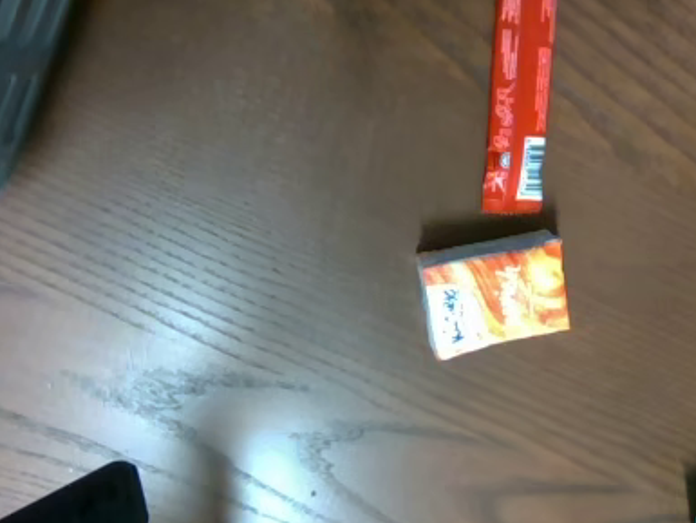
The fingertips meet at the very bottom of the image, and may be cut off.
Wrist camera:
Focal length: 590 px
In this picture, the small orange box @ (494, 281) is left of the gripper or right? Answer in a sentence.
The answer is right.
Please say distance from gripper finger tip until the red stick pack @ (510, 174). Use mm. No need to be exact. Tell me briefly.
Something like 231 mm.
How far ahead along the tool axis is the small orange box @ (494, 281) from the TCP, in mm? No need to be exact. Tell me briefly.
Roughly 195 mm ahead of the tips.
